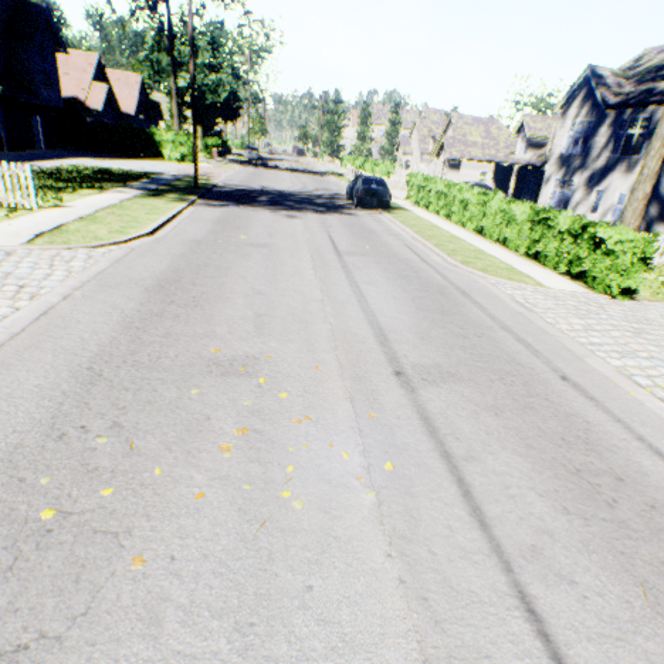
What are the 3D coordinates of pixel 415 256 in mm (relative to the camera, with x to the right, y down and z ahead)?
(2735, -2419, 14717)

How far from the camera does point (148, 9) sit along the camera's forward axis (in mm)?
39823

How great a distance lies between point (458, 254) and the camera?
15.2 meters

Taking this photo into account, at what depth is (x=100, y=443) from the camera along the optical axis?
4.45 metres

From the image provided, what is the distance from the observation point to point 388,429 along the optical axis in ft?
16.7

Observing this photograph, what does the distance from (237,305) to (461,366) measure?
164 inches

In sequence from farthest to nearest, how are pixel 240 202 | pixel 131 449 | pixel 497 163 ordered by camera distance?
pixel 497 163 → pixel 240 202 → pixel 131 449

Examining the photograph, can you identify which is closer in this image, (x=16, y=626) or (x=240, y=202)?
(x=16, y=626)

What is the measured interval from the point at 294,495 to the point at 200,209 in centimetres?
1677

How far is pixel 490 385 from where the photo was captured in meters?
6.36

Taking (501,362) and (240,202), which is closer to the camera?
(501,362)

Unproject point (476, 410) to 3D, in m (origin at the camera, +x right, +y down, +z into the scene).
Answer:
(1.86, 1.02, 5.63)

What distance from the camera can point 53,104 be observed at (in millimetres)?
35271

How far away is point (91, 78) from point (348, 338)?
4798 centimetres

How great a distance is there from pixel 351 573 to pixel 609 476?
10.3ft

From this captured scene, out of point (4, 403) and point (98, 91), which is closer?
point (4, 403)

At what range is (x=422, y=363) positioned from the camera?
685 cm

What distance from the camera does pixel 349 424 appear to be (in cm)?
511

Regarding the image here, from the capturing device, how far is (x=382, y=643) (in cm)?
275

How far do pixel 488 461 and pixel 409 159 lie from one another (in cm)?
6860

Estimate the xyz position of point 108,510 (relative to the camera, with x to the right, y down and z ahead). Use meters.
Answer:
(-1.76, 1.42, 3.66)

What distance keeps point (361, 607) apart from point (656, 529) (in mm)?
2909

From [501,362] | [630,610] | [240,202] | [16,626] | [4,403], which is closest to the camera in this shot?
[16,626]
